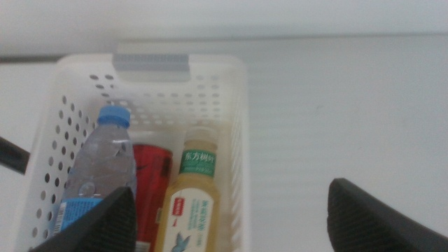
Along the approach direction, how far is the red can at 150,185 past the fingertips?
about 7.4 in
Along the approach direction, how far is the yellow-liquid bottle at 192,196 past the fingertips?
about 6.4 in
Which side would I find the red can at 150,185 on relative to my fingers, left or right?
left
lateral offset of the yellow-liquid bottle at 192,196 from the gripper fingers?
left: 1.4 in
